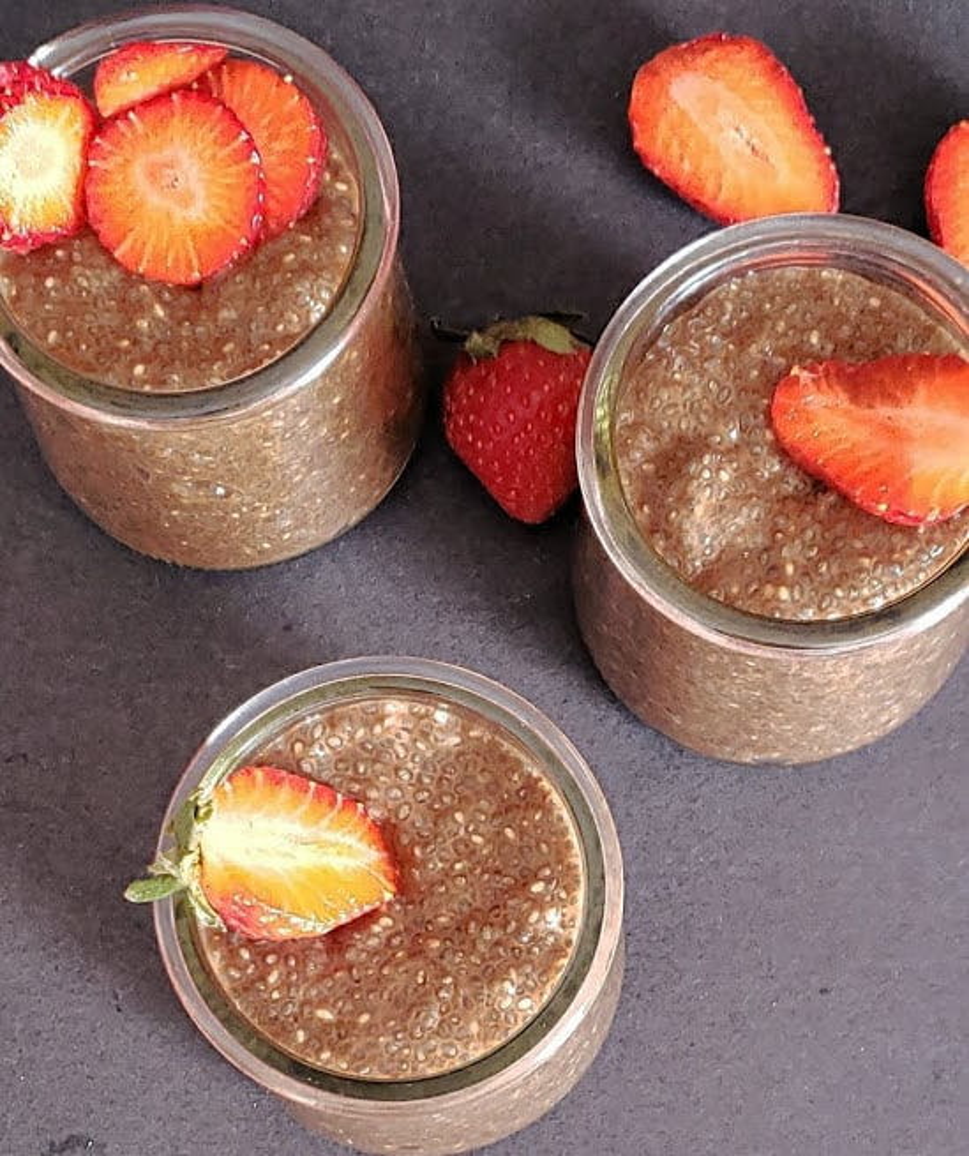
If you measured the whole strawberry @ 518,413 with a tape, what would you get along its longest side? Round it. close to 3 centimetres
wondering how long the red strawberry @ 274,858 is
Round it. Maybe 4 centimetres.
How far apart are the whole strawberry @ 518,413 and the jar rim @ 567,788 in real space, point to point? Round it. Estimated: 7 centimetres.
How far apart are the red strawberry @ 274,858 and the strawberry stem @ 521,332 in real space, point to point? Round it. Around 10 centimetres, point to point.
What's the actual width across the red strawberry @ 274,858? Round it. 3 centimetres wide.
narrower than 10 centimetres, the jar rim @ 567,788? Yes
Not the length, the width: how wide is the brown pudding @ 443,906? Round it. Somewhere near 6 centimetres.
